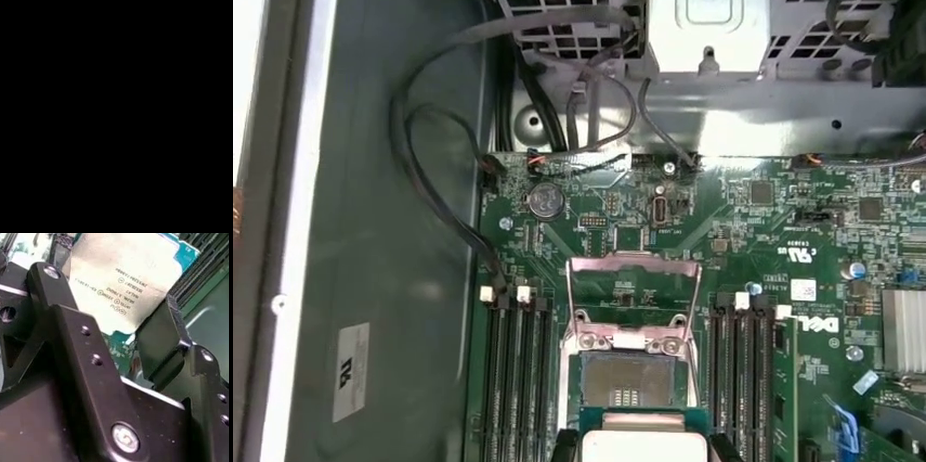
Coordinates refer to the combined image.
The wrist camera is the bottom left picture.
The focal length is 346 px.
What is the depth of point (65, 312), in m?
0.08
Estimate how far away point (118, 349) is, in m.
0.28
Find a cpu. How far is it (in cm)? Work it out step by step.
Position in the image: (132, 263)
Endpoints: (74, 243), (161, 299)
Size in the image = sqrt((161 - 74)^2 + (299 - 243)^2) = 103 px
Real size ≈ 4.0 cm
Depth = focal length * real size / size in the image = 346 * 4.0 / 103 = 13.4 cm
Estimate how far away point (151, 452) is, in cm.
7.0
